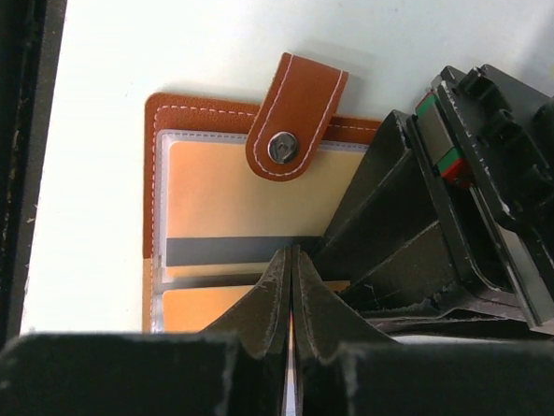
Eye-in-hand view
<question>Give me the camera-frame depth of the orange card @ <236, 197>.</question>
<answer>137 mm</answer>
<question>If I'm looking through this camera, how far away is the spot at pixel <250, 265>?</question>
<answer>151 mm</answer>
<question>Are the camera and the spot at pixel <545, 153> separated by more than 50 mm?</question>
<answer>yes</answer>
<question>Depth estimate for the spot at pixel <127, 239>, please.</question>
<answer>145 mm</answer>
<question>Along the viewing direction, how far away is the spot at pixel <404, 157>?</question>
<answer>115 mm</answer>
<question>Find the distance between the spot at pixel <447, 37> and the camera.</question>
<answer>137 mm</answer>
